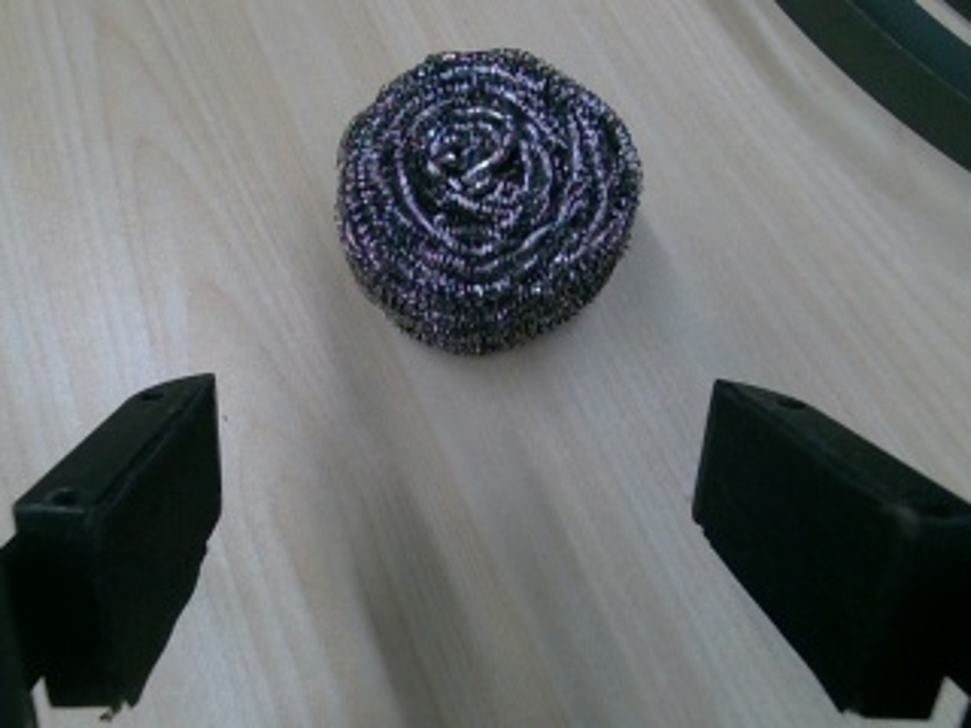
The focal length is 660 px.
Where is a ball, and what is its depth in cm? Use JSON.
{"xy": [490, 198], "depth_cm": 11.8}
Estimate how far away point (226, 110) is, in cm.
17.1
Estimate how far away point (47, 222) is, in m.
0.165
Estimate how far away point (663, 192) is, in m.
0.159
